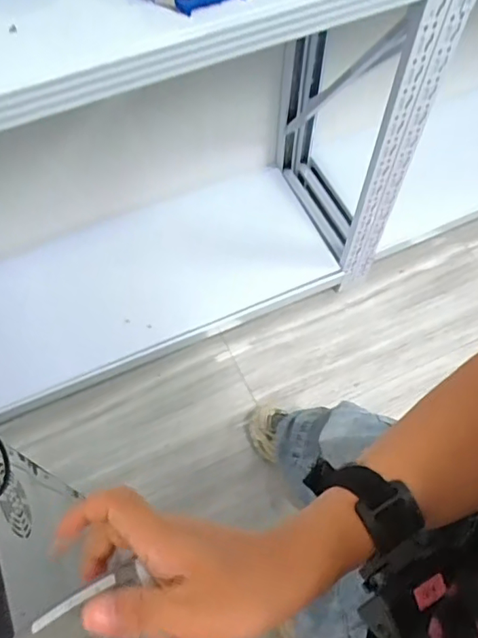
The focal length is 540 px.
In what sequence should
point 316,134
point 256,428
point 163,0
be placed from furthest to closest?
point 316,134
point 256,428
point 163,0

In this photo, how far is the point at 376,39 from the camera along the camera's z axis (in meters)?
0.950

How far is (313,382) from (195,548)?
1.159 m

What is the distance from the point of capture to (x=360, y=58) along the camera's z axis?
1063 mm

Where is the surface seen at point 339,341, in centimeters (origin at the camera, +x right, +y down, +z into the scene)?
(27.4, 6.2, 146.3)

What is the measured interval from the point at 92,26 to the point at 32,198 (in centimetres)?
65.5

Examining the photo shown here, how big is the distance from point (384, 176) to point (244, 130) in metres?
0.412

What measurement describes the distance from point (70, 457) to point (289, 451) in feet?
1.762

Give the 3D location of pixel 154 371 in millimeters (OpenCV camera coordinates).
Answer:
(-223, 140, 1445)

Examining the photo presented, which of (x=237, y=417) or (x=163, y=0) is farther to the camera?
(x=237, y=417)

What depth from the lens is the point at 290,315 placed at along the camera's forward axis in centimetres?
150.4

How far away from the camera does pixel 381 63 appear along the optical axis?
1.081 metres

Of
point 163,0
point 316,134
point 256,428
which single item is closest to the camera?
point 163,0

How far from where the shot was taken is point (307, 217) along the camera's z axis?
4.979ft

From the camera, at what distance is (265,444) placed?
4.277 feet

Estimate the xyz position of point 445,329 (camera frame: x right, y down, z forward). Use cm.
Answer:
(57.8, 3.2, 150.4)

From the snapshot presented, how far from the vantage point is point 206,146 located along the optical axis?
4.553ft

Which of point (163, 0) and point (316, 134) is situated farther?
point (316, 134)

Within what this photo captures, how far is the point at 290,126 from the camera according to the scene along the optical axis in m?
1.435

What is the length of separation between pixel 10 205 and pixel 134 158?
320mm

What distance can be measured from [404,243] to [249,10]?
0.989m

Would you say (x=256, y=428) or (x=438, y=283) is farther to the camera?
(x=438, y=283)

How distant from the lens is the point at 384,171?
44.89 inches
